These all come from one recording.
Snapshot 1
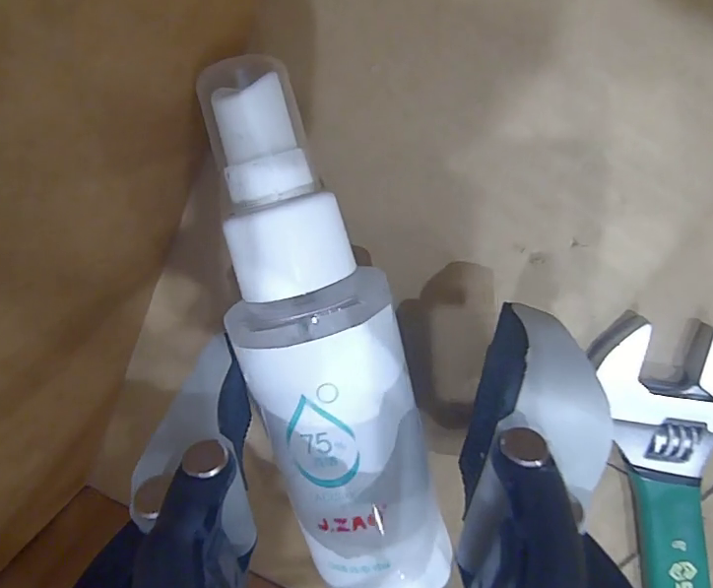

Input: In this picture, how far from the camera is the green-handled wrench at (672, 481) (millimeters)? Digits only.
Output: 133
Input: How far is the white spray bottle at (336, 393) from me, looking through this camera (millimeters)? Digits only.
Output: 98
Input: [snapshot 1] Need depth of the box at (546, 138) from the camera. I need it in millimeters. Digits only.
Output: 121
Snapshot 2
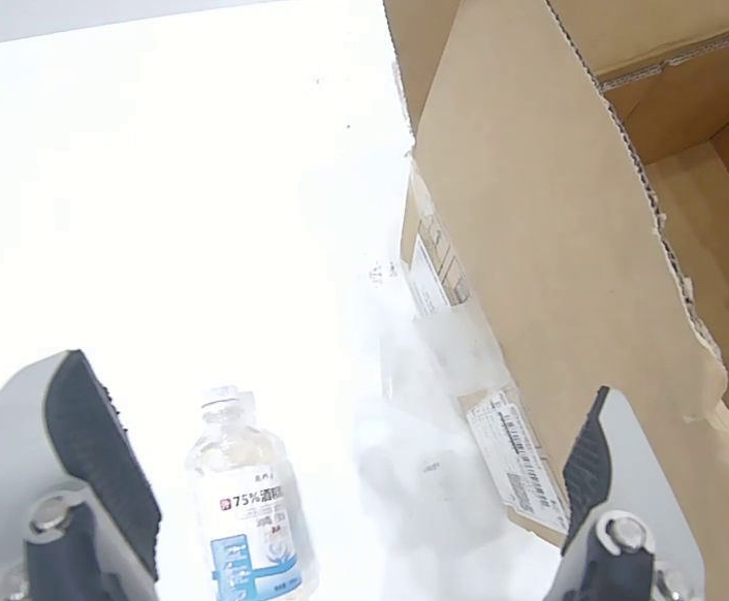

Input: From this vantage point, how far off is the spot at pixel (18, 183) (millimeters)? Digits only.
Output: 460
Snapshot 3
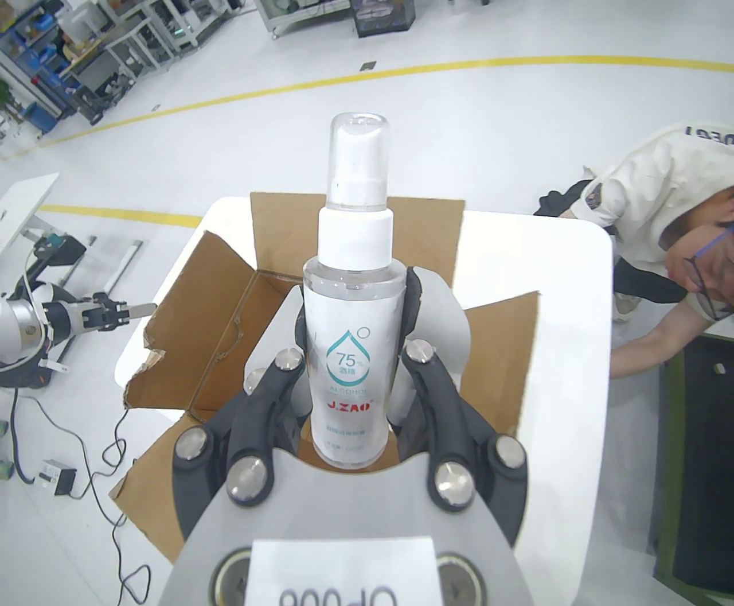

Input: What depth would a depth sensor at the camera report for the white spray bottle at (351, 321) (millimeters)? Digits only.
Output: 98
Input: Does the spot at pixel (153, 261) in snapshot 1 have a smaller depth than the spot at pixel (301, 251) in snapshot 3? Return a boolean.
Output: true
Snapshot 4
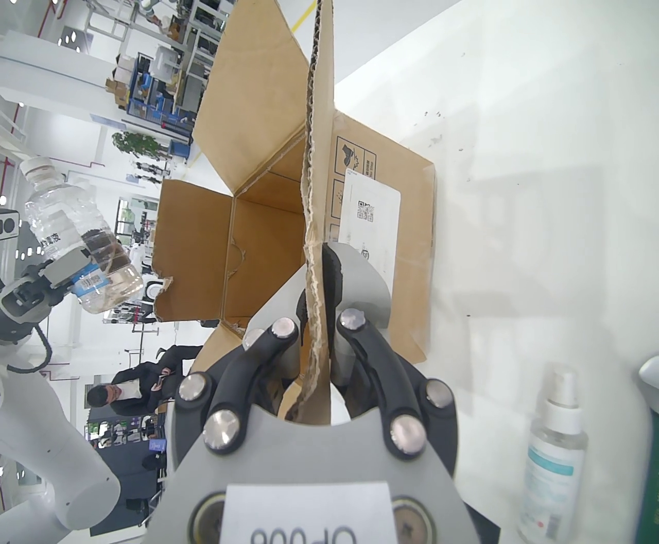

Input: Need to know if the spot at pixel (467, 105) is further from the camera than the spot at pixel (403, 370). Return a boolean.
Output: true
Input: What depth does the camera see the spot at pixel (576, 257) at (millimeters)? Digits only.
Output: 189
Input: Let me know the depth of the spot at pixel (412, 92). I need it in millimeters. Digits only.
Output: 343
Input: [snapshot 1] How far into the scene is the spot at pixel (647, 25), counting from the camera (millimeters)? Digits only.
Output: 111
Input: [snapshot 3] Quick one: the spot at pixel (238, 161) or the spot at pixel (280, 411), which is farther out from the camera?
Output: spot at pixel (238, 161)
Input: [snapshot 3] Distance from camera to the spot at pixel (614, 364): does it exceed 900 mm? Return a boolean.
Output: false
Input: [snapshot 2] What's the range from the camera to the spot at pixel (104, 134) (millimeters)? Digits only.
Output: 474
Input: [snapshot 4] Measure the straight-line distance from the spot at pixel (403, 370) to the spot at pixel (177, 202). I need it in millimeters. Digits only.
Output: 344
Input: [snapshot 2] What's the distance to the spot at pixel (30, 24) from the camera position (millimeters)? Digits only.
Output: 1297
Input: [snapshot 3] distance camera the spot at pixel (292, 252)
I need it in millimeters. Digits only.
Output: 403
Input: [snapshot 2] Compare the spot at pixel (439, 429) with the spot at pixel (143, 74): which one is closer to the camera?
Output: spot at pixel (439, 429)
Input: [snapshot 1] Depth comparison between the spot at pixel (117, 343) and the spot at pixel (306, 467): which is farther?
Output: spot at pixel (117, 343)
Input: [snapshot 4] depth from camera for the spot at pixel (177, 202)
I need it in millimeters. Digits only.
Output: 320
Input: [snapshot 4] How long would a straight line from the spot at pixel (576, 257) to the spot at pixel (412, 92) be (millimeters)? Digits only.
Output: 296
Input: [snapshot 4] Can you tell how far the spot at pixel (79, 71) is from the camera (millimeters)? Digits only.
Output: 3960
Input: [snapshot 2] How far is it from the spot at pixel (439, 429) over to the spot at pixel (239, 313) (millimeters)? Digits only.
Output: 195
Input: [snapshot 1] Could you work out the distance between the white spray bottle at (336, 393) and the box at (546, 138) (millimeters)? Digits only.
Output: 84
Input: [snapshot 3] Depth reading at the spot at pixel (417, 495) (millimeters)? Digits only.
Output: 55
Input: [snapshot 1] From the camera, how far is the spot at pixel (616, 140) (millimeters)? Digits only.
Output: 118
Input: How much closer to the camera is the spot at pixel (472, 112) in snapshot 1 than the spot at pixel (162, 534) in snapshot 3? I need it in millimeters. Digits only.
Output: 127
